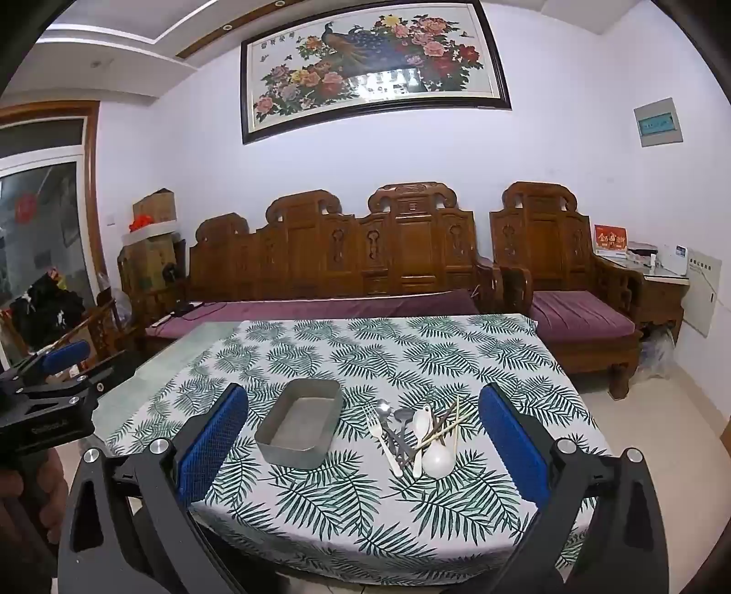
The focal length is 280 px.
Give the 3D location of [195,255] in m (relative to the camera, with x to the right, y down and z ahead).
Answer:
(-1.352, -0.423, 1.949)

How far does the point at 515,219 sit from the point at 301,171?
1371 mm

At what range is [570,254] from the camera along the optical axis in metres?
1.347

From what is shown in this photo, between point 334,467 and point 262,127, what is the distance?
203.5cm

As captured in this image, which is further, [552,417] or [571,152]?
[571,152]

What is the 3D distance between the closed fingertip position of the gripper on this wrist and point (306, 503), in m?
0.358

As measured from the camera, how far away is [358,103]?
142.5cm

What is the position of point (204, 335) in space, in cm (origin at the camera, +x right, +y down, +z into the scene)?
(-66.9, 11.3, 104.5)

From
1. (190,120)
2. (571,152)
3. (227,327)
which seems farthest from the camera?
(190,120)

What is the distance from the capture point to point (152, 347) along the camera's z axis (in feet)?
4.869

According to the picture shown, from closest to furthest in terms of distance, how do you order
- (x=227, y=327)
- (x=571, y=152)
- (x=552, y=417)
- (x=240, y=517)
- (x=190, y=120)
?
(x=240, y=517)
(x=552, y=417)
(x=227, y=327)
(x=571, y=152)
(x=190, y=120)

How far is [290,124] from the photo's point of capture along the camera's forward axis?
1.549 m

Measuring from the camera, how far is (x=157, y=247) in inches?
68.12

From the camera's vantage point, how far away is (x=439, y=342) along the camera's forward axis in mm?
807

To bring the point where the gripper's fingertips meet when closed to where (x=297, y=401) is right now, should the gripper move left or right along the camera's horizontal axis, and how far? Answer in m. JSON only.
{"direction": "left", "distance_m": 0.151}

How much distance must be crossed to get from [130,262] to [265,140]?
4.518 feet

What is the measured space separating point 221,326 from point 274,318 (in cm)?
37.6

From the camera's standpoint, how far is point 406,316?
131.1cm

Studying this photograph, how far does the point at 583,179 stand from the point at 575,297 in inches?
31.32

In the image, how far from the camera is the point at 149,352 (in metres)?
1.523

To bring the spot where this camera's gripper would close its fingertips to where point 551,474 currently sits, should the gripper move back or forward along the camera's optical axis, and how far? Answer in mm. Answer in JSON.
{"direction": "back", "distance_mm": 72}

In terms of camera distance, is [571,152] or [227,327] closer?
[227,327]

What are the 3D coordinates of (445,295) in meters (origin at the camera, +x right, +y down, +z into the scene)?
(0.450, -0.071, 1.514)

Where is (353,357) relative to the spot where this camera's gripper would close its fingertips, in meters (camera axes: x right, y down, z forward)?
(-0.029, 0.102, 0.654)

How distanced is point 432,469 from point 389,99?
1833mm

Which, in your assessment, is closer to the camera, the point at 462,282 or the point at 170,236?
the point at 462,282

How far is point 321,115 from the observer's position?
1494 millimetres
